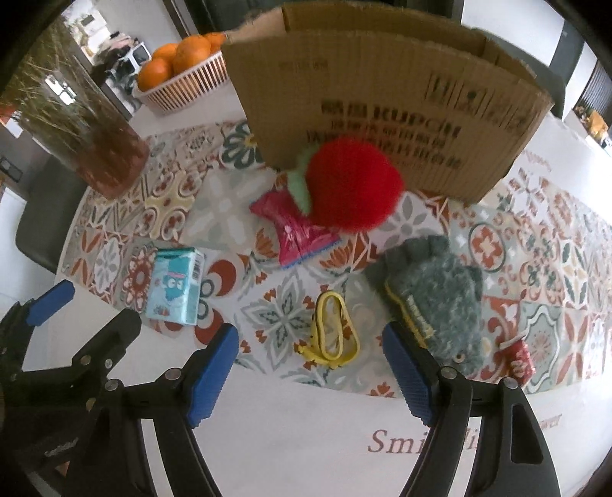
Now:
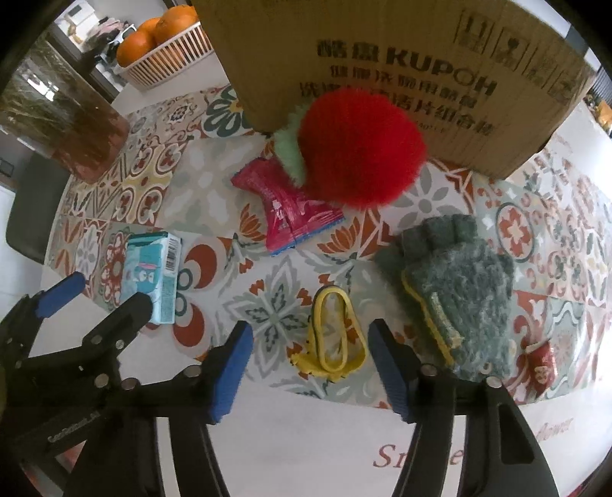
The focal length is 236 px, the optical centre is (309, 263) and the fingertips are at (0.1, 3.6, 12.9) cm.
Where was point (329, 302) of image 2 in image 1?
[328, 306]
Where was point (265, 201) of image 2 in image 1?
[278, 226]
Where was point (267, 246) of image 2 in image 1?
[280, 261]
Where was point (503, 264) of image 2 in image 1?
[471, 273]
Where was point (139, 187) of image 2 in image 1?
[162, 207]
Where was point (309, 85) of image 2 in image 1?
[314, 134]
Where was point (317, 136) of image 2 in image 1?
[320, 177]
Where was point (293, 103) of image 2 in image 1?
[301, 146]
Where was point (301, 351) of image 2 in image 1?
[306, 345]
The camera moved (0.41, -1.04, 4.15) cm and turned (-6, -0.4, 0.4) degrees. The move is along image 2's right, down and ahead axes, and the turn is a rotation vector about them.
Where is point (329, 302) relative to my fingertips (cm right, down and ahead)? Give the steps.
Match in image 1: (328, 306)
Lens distortion: small
Without the rotation = (328, 306) rotated by (6, 0.4, -0.4) degrees = (330, 281)
Parallax in y = 281 - 302 = -21 px
Pixels from centre = 281 - 263 = 18 px
Depth = (focal length * move down - pixels from centre * move ahead) / parallax = (236 * (-1.04) - 18 * 4.15) / (-21) = (-245.44 - 74.7) / (-21) = -320.14 / (-21) = 15.2 cm
Right of the camera = (x - centre x) * depth / focal length = (329 - 309) * 15.2 / 236 = 1.3 cm
Down from the camera = (y - centre y) * depth / focal length = (302 - 263) * 15.2 / 236 = 2.5 cm
Offset = (right, down, depth) - fingertips = (1.3, 2.5, 15.2) - (0.1, 3.6, 12.9) = (1.2, -1.1, 2.3) cm
Would closing now pinch that exact spot? no
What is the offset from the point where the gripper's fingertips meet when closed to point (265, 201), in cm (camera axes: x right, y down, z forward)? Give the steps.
Match in image 1: (278, 226)
Lens distortion: small
Without the rotation = (278, 226) rotated by (6, 0.4, -0.4) degrees = (279, 200)
Parallax in x = 279 - 265 = 14 px
Pixels from centre = 279 - 309 = -30 px
Depth = (focal length * move right - pixels from centre * move ahead) / parallax = (236 * 0.41 - (-30) * 4.15) / 14 = (96.76 - (-124.5)) / 14 = 221.26 / 14 = 15.8 cm
Right of the camera ~ -3.1 cm
Down from the camera ~ -4.3 cm
Offset = (right, down, depth) - fingertips = (-3.1, -4.3, 15.8) - (0.1, 3.6, 12.9) = (-3.2, -7.9, 2.9) cm
Would closing now pinch that exact spot? no
